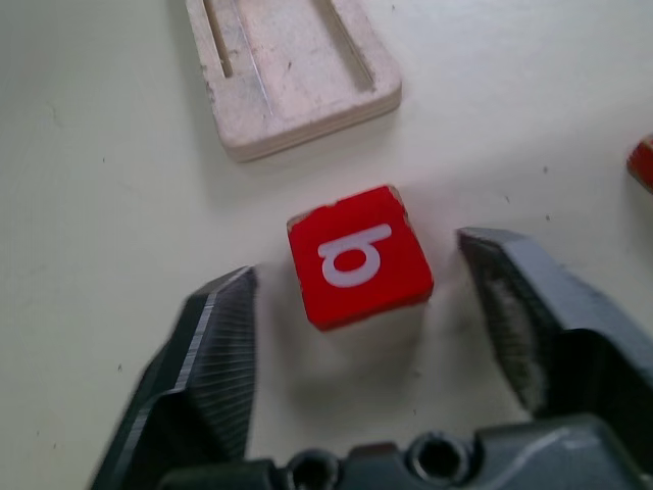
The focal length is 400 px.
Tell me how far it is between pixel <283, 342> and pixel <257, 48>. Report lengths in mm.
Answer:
101 mm.
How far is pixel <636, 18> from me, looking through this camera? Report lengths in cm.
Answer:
13.2 cm.
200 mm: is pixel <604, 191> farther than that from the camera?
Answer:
No.
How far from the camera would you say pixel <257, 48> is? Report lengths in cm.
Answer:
14.0 cm.
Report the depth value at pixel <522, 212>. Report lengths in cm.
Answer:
11.2 cm.
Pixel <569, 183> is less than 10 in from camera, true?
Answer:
Yes.
